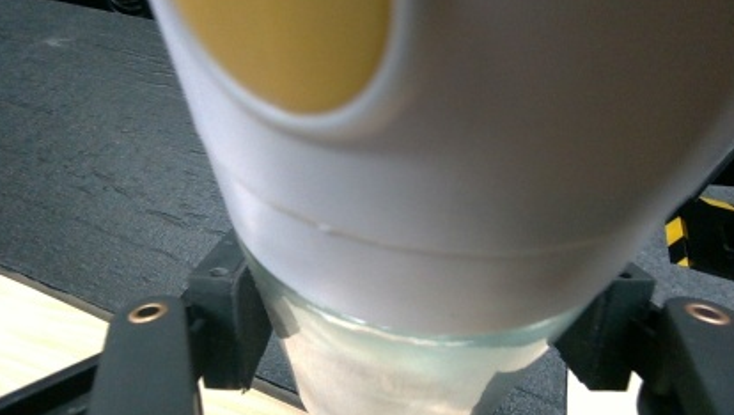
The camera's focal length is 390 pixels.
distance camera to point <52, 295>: 14.6 centimetres
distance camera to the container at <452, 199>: 4.3 centimetres
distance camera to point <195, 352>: 6.1 centimetres
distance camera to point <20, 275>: 14.5 centimetres
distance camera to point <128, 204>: 16.6 centimetres
